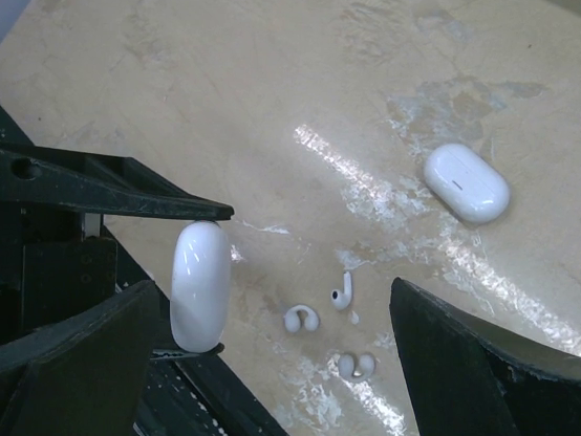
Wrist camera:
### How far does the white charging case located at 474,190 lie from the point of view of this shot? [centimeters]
Roughly 29.4 centimeters.

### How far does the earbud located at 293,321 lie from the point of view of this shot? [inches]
Roughly 13.3 inches.

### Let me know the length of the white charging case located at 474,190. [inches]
Roughly 2.6 inches.

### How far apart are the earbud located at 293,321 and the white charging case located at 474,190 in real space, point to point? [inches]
Roughly 6.7 inches.

